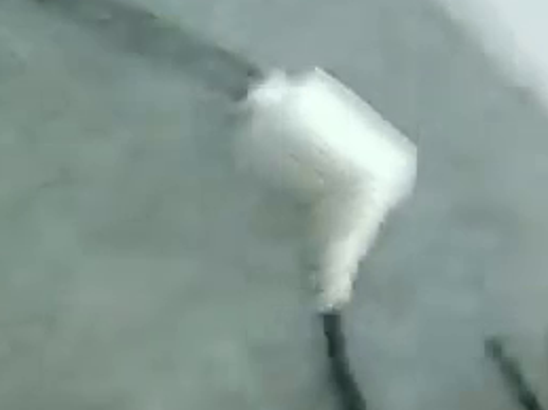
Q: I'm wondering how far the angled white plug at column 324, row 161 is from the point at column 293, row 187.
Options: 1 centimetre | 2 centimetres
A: 2 centimetres
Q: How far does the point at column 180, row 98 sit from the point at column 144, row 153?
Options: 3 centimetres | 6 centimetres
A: 3 centimetres
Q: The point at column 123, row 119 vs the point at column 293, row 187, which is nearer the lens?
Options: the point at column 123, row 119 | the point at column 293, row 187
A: the point at column 123, row 119
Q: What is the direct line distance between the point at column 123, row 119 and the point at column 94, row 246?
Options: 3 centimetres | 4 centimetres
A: 4 centimetres
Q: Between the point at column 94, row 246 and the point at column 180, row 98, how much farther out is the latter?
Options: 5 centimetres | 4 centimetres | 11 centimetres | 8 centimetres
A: 5 centimetres
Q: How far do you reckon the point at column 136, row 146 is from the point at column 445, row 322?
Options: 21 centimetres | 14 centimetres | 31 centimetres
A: 14 centimetres
